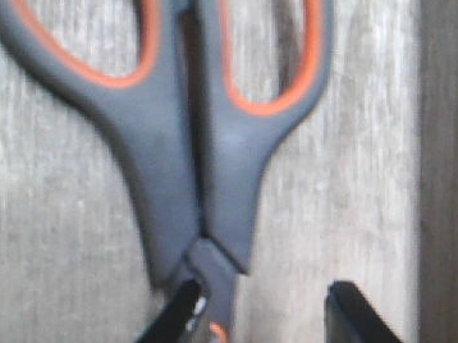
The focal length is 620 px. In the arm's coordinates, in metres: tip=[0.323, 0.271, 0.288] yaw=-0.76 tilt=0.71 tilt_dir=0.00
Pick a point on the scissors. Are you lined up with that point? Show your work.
Scissors: at (192, 145)
Spot straight below the gripper: (287, 324)
Offset right in the picture ~ 0.000 m
Offset up in the picture ~ 0.039 m
Picture right, in the arm's axes = (cos(yaw), sin(yaw)) = (cos(-0.76), sin(-0.76)) = (0.725, -0.689)
Picture up, in the arm's axes = (-sin(yaw), cos(yaw)) = (0.689, 0.725)
Move = offset right * picture right + offset up * picture up = 0.000 * (0.725, -0.689) + 0.039 * (0.689, 0.725) = (0.027, 0.028) m
Target = tip + move = (0.323, 0.271) + (0.027, 0.028) = (0.350, 0.299) m
Length of the move = sqrt(0.027**2 + 0.028**2) = 0.039 m
Lined up (within 0.02 m)? 0.039 >= 0.02, so no
